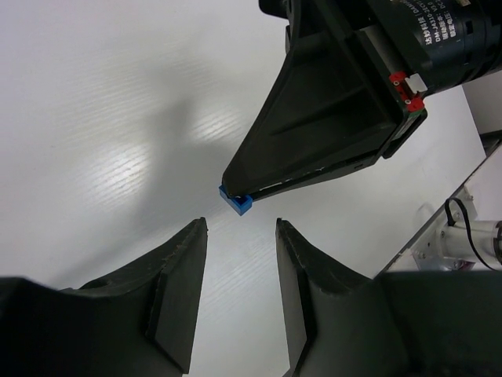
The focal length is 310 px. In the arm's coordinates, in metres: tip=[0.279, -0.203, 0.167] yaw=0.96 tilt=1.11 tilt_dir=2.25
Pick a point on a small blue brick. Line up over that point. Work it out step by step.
Small blue brick: at (235, 204)
Where the gripper would land: (163, 234)
Gap right in the picture ≈ -0.002 m
Gap up in the picture ≈ 0.011 m
Picture right, in the arm's axes = (cos(yaw), sin(yaw)) = (cos(0.96), sin(0.96)) = (0.574, 0.819)
Picture up, in the arm's axes = (-sin(yaw), cos(yaw)) = (-0.819, 0.574)
Move = gap right × picture right + gap up × picture up = -0.002 × (0.574, 0.819) + 0.011 × (-0.819, 0.574) = (-0.010, 0.005) m
New position = tip + move = (0.279, -0.203) + (-0.010, 0.005) = (0.269, -0.198) m
Length of the move = √((-0.010)² + 0.005²) = 0.011 m
Lined up already (within 0.02 m)? 0.011 < 0.02, so yes
